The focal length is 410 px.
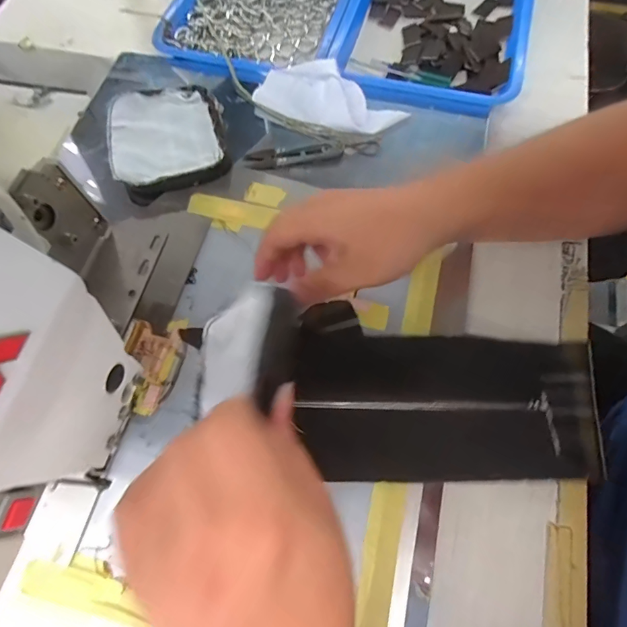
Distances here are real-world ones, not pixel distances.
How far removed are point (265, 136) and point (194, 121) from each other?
3.24 inches

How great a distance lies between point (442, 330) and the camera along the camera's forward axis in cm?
35.4

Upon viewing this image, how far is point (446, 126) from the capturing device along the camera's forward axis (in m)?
0.444

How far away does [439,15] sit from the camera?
53.4cm

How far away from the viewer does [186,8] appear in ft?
1.740

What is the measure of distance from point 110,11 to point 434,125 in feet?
1.826

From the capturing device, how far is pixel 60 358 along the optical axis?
0.610 ft

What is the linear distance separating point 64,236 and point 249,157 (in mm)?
202

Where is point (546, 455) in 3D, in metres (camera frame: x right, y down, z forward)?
(0.185, 0.112, 0.322)

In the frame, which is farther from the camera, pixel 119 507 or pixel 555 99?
pixel 555 99

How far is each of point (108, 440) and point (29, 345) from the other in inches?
4.10

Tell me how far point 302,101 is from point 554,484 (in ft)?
1.443

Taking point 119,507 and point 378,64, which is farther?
point 378,64

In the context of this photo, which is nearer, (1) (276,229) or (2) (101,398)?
(2) (101,398)

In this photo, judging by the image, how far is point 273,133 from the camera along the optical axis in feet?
1.556

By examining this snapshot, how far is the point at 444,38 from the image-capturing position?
51.1 centimetres

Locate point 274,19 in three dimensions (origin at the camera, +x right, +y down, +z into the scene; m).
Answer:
(-0.052, -0.391, 0.539)

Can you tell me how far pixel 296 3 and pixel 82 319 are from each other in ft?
1.835

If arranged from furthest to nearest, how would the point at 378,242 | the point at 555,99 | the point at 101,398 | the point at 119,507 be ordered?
1. the point at 555,99
2. the point at 378,242
3. the point at 101,398
4. the point at 119,507

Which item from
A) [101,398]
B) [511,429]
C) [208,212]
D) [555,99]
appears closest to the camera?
[101,398]

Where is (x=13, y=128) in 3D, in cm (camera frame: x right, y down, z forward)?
(-35.7, -22.1, 48.3)

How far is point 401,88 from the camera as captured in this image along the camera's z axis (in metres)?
0.459

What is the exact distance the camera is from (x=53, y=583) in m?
0.290
